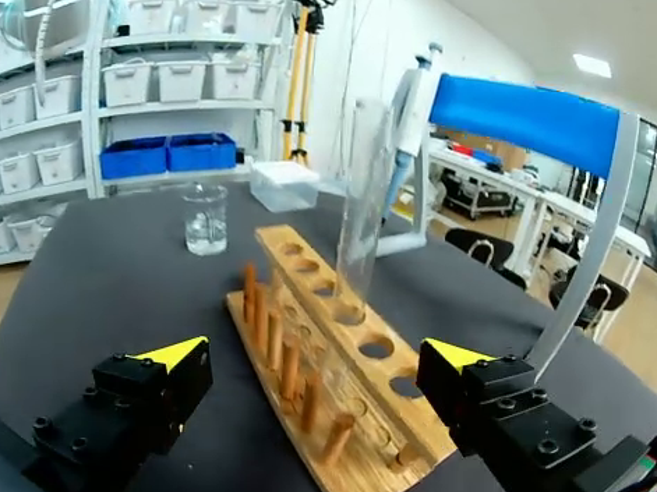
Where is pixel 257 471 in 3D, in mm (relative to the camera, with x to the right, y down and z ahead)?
(-45, 151, 148)

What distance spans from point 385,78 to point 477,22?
2032mm

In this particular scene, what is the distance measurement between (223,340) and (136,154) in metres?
1.58

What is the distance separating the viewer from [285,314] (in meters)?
0.28

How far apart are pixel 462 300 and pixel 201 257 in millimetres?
353

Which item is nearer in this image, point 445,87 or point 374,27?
point 445,87

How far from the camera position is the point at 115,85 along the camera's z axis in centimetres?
108.6

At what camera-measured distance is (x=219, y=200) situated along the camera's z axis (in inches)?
13.97

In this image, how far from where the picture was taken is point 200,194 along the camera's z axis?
0.37m

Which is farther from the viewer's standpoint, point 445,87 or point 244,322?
point 445,87

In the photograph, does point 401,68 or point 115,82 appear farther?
point 401,68

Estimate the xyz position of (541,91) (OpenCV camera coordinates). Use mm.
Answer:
(205, -144, 195)

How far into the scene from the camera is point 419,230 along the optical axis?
1.547 ft

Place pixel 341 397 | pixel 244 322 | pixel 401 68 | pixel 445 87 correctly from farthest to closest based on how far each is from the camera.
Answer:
pixel 401 68, pixel 445 87, pixel 244 322, pixel 341 397

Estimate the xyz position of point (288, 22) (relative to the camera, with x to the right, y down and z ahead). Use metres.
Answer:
(-0.238, -1.389, 1.436)

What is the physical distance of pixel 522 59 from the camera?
3530mm

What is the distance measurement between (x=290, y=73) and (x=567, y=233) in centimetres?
306.9

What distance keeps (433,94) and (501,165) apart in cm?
182.3

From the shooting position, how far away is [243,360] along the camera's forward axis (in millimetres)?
237

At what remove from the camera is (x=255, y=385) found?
21.5 cm

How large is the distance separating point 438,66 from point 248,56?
57.10 inches

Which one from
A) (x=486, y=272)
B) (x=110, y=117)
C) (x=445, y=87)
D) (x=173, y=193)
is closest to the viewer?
(x=445, y=87)

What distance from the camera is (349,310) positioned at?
0.578ft
